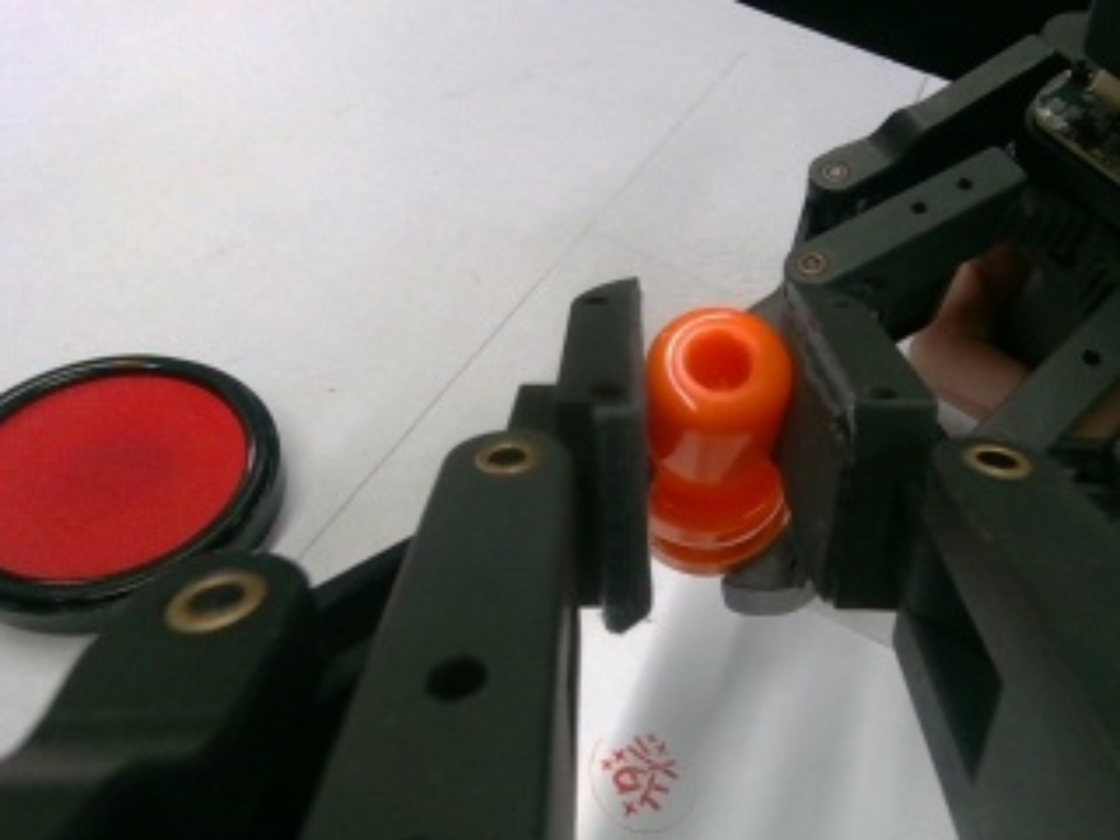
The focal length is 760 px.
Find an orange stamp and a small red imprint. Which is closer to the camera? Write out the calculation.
Orange stamp: pixel (715, 435), depth ≈ 9.7 cm
Small red imprint: pixel (642, 782), depth ≈ 16.3 cm
Depths: 9.7 < 16.3
Closer: orange stamp
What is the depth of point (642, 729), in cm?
17.0
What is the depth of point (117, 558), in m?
0.158
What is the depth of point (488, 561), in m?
0.062
